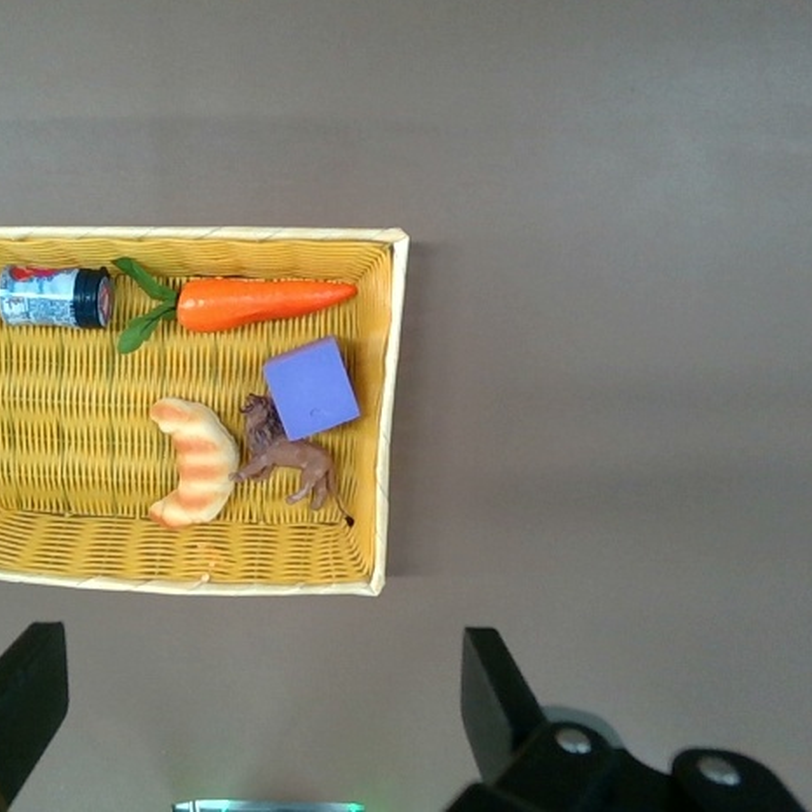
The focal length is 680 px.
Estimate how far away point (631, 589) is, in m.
0.59
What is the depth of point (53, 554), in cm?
57.4
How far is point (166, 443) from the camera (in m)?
0.59
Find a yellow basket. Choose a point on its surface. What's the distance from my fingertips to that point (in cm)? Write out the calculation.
Where the fingertips would meet: pixel (272, 642), depth ≈ 16.4 cm
Yellow basket: pixel (147, 237), depth ≈ 48.1 cm
Ahead = object depth − fingertip depth = 48.1 − 16.4 = 31.7 cm
Right of the fingertips ≈ -11.0 cm
Down from the fingertips ≈ -17.3 cm
Total distance = √(ahead² + right² + down²) = √(31.7² + (-11.0)² + (-17.3)²) = 37.8 cm
